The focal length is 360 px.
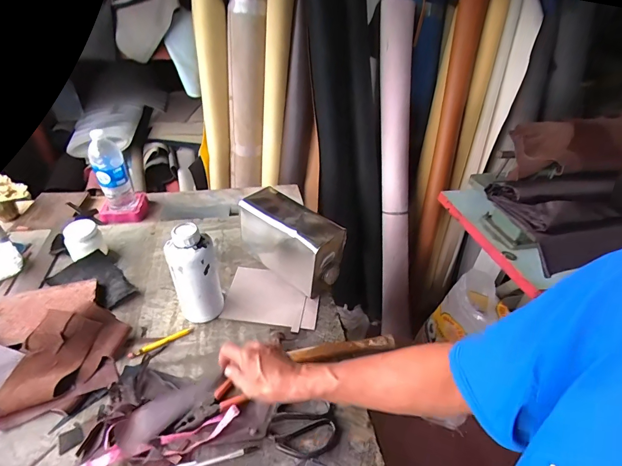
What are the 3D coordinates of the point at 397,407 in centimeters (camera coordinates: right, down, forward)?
(10.5, 21.4, 44.1)

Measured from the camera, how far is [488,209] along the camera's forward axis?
1.183 m

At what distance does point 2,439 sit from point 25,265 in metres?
0.431

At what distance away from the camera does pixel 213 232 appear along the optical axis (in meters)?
1.017

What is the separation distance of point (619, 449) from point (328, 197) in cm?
157.7

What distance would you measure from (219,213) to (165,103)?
4.164ft

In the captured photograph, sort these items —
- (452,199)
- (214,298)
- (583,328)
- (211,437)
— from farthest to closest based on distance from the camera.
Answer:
(452,199), (214,298), (211,437), (583,328)

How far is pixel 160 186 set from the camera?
1.903 m

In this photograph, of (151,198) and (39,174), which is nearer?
(151,198)

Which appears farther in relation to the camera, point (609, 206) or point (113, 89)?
point (113, 89)

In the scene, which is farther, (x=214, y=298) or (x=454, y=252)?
(x=454, y=252)

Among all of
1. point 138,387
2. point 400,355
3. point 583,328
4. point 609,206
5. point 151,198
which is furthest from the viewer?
point 151,198

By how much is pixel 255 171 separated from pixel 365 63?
65.2 cm

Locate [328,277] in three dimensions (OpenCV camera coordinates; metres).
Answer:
(0.041, 0.104, 0.835)

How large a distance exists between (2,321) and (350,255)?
4.992 ft

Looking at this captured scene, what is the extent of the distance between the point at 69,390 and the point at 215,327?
0.268 meters

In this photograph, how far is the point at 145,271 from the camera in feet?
2.934

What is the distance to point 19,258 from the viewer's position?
862mm

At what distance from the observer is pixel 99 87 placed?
1.878 meters

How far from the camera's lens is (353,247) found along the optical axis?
6.448 feet

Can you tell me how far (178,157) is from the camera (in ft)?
6.152

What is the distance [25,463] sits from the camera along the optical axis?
55.5 centimetres

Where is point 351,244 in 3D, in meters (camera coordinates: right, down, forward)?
(0.217, 0.063, 1.953)
